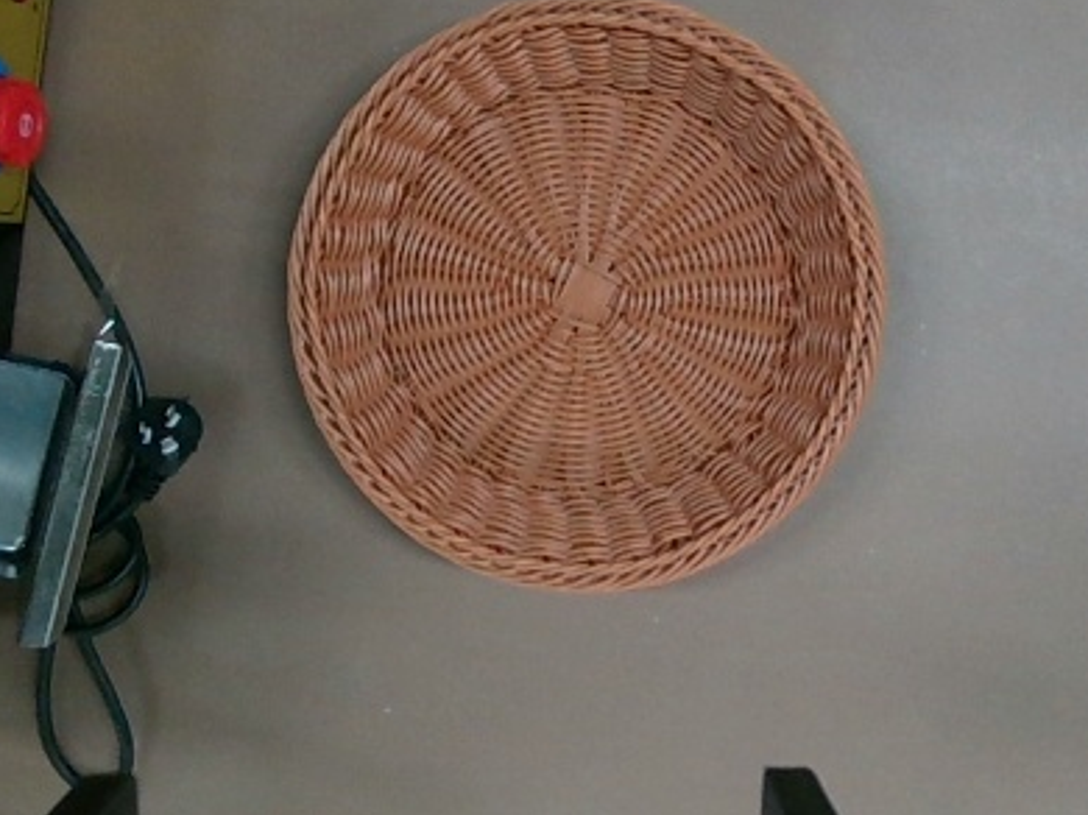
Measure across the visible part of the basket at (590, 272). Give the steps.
Physical size ≈ 29.0 cm
Opposite edges: (288, 294), (882, 294)
Apparent size = 882 - 288 = 594 px
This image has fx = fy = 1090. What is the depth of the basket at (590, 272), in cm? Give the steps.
Distance = focal length · physical size / apparent size = 1090 · 29.0 / 594 = 53.2 cm
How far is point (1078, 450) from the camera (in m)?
0.594
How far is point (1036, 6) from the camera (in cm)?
57.1
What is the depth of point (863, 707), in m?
0.604
